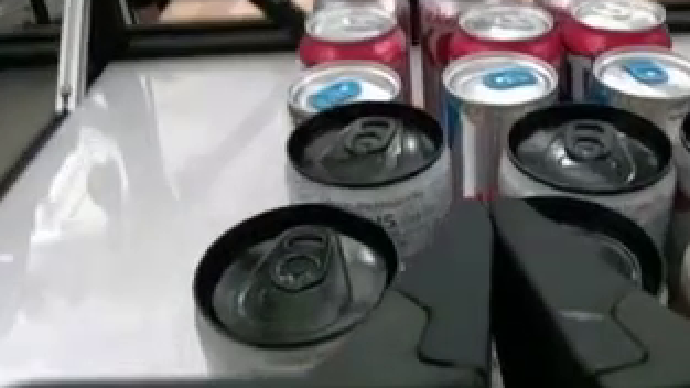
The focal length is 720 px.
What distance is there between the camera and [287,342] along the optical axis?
0.583 ft

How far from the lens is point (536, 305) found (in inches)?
3.25

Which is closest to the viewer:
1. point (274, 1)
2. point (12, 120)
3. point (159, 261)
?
point (159, 261)

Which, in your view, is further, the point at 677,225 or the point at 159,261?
the point at 159,261

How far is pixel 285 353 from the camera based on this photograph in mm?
176

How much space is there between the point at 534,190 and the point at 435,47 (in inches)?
9.89

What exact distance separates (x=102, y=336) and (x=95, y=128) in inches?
11.25

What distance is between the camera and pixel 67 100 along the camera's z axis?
75.7cm

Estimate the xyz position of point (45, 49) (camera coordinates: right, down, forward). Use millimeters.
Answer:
(-341, -167, 838)

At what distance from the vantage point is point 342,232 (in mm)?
212

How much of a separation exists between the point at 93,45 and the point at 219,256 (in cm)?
70.0

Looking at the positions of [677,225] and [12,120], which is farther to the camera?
[12,120]

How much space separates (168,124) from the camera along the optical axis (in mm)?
695

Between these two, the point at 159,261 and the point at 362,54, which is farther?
the point at 159,261

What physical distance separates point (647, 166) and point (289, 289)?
0.392ft

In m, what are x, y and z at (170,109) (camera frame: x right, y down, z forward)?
(-0.170, -0.085, 0.719)

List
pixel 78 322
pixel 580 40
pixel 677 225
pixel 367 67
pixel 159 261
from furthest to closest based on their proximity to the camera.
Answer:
1. pixel 159 261
2. pixel 78 322
3. pixel 580 40
4. pixel 367 67
5. pixel 677 225

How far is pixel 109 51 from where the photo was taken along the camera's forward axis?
845 mm

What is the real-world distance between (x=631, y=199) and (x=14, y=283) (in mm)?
455

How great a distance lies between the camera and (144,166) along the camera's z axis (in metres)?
0.636

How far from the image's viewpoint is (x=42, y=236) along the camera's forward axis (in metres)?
0.571

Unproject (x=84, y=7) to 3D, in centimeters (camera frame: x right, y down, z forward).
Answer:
(-28.4, -20.6, 79.7)
